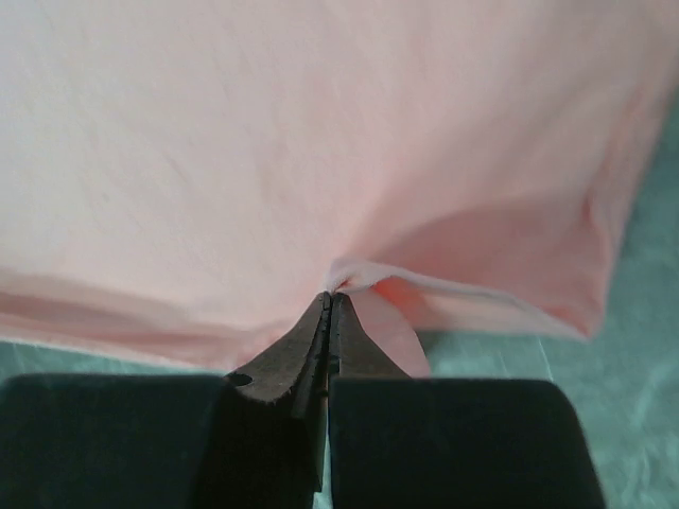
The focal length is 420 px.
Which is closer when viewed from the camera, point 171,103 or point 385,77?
point 385,77

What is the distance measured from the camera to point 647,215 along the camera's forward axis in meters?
0.194

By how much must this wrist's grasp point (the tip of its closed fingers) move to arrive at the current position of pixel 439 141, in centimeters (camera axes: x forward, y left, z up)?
(6.1, -5.2, 7.4)

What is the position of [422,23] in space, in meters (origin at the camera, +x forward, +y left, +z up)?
(0.195, -0.035, 0.107)

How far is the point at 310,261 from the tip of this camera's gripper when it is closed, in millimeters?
112

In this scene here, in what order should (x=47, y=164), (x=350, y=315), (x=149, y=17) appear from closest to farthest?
(x=350, y=315), (x=149, y=17), (x=47, y=164)

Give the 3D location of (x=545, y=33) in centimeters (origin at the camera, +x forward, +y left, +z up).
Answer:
(18.1, -8.7, 9.6)

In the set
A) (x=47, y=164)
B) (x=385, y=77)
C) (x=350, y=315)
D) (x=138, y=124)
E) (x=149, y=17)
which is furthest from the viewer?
(x=47, y=164)

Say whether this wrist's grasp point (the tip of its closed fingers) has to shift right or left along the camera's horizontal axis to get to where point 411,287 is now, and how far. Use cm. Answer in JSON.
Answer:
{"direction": "right", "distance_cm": 4.2}

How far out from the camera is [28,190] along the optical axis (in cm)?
31.5

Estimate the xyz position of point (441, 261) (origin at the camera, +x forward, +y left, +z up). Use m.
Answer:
(0.232, -0.052, -0.005)

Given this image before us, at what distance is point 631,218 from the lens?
196 millimetres

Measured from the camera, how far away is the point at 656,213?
0.192 metres

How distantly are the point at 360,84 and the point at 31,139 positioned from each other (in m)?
0.247

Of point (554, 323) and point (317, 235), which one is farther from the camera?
point (317, 235)

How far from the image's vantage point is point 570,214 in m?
0.204

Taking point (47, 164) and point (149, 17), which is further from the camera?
point (47, 164)

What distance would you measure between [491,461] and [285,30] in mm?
230

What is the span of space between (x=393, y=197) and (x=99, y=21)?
205 millimetres

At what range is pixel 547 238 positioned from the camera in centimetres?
21.1

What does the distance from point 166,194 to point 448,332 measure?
0.201 metres

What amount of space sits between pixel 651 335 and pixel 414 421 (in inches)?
9.32

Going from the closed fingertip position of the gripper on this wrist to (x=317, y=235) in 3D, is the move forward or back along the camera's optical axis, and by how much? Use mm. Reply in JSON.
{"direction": "forward", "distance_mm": 102}

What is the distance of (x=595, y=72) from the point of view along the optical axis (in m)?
0.181

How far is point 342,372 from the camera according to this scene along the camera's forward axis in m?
0.081

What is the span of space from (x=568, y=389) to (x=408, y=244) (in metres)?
0.123

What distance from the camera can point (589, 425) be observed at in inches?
9.42
